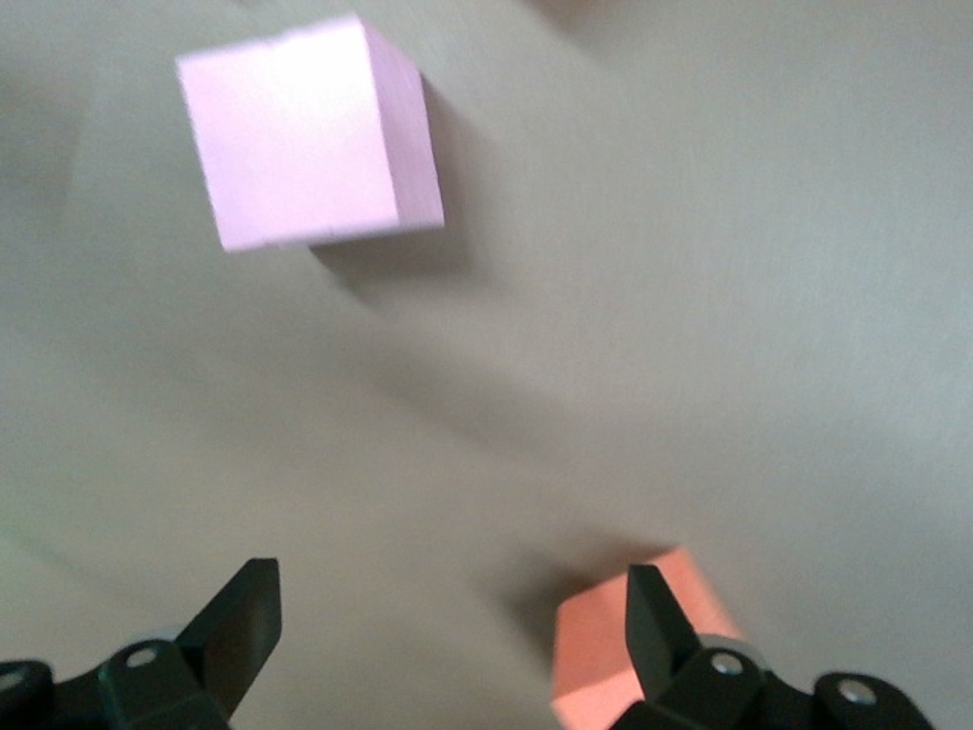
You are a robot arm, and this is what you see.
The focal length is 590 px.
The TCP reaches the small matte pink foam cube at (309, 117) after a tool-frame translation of 4.4 centimeters to the left, 13.7 centimeters up and 2.4 centimeters forward.
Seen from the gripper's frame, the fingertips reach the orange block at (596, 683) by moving 4.8 centimeters to the right, 5.3 centimeters down and 4.1 centimeters forward.
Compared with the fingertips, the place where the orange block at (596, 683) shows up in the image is lower.
